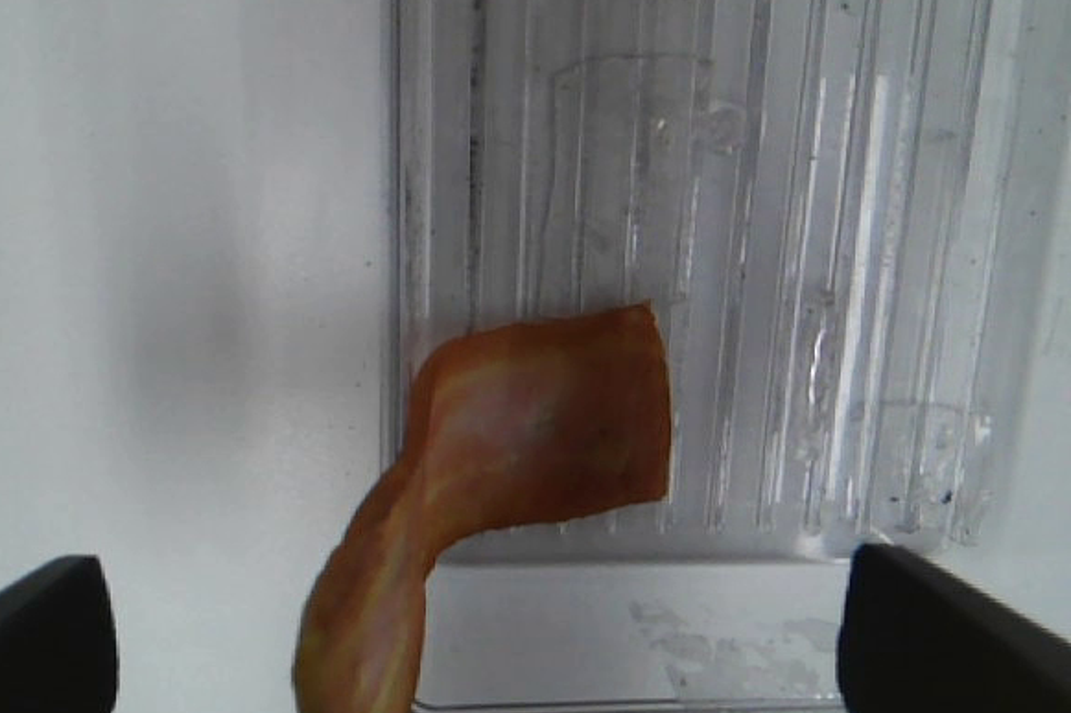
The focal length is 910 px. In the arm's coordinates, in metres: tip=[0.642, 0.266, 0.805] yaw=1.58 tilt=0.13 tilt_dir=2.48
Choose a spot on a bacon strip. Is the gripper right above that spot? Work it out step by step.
Bacon strip: at (498, 454)
Spot straight below the gripper: (447, 461)
Offset right in the picture: about 0.011 m
Offset up in the picture: about -0.002 m
Picture right, in the arm's axes = (cos(yaw), sin(yaw)) = (cos(1.58), sin(1.58)) = (-0.009, 1.000)
Picture up, in the arm's axes = (-sin(yaw), cos(yaw)) = (-1.000, -0.009)
Move = offset right * picture right + offset up * picture up = 0.011 * (-0.009, 1.000) + (-0.002) * (-1.000, -0.009) = (0.002, 0.011) m
Goal = tip + move = (0.642, 0.266) + (0.002, 0.011) = (0.644, 0.277) m
Distance to move = sqrt(0.002^2 + 0.011^2) = 0.011 m
Lined up (within 0.02 m)? 0.011 < 0.02, so yes
